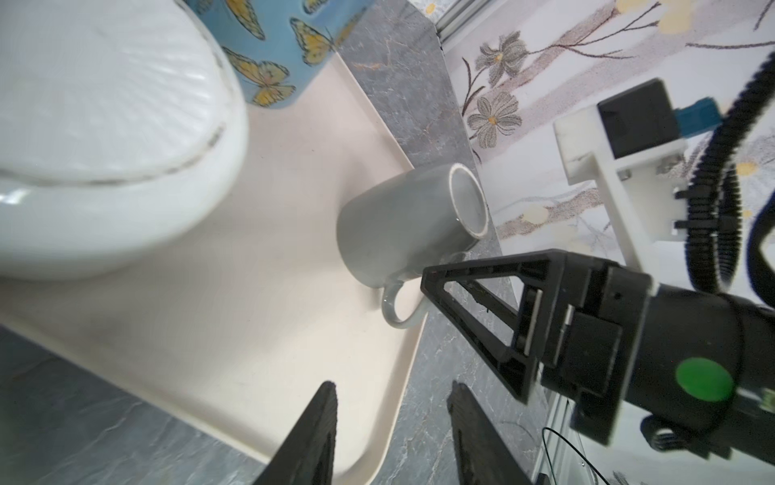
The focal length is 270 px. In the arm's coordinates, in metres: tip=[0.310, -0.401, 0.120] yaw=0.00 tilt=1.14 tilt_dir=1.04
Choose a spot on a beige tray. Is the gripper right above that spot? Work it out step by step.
Beige tray: at (219, 329)
Where the gripper would land: (263, 385)
Offset right in the picture ≈ -0.030 m
Offset up in the picture ≈ 0.027 m
Picture right, in the arm's axes = (cos(yaw), sin(yaw)) = (cos(0.00), sin(0.00)) = (1.000, 0.000)
Picture up, in the arm's axes = (-sin(yaw), cos(yaw)) = (0.000, 1.000)
Move = offset right · picture right + offset up · picture up = -0.030 · (1.000, 0.000) + 0.027 · (0.000, 1.000) = (-0.030, 0.027) m
Goal = tip + move = (0.310, -0.401) + (-0.030, 0.027) = (0.280, -0.374) m
Distance to move = √((-0.030)² + 0.027²) = 0.040 m
Lined up (within 0.02 m)? 0.040 ≥ 0.02, so no
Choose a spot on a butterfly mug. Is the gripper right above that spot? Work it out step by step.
Butterfly mug: at (278, 39)
Where the gripper would land: (263, 385)
Offset right in the picture ≈ -0.053 m (measured parallel to the ground, though from here the point appears right of the landing spot)
Offset up in the picture ≈ 0.167 m
Picture right, in the arm's axes = (cos(yaw), sin(yaw)) = (cos(0.00), sin(0.00)) = (1.000, 0.000)
Picture up, in the arm's axes = (-sin(yaw), cos(yaw)) = (0.000, 1.000)
Move = offset right · picture right + offset up · picture up = -0.053 · (1.000, 0.000) + 0.167 · (0.000, 1.000) = (-0.053, 0.167) m
Goal = tip + move = (0.310, -0.401) + (-0.053, 0.167) = (0.257, -0.234) m
Distance to move = √((-0.053)² + 0.167²) = 0.175 m
Lined up (within 0.02 m)? 0.175 ≥ 0.02, so no
